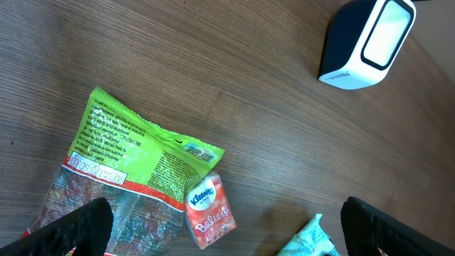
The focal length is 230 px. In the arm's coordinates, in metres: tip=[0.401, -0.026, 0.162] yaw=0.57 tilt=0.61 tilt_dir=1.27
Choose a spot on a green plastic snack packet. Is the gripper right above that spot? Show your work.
Green plastic snack packet: at (135, 163)
Where the gripper would land: (159, 154)
Error right in the image: about -0.021 m
Error up in the image: about -0.008 m
Image right, in the arm's axes = (cos(yaw), sin(yaw)) = (cos(0.57), sin(0.57)) = (0.842, 0.540)
Image up, in the arm's axes = (-sin(yaw), cos(yaw)) = (-0.540, 0.842)
Move = error right * image right + error up * image up = -0.021 * (0.842, 0.540) + (-0.008) * (-0.540, 0.842) = (-0.013, -0.018) m
Target = tip + move = (0.401, -0.026) + (-0.013, -0.018) = (0.388, -0.044) m
Length of the move = sqrt((-0.013)^2 + (-0.018)^2) = 0.022 m
Lined up (within 0.02 m)? 0.022 >= 0.02, so no
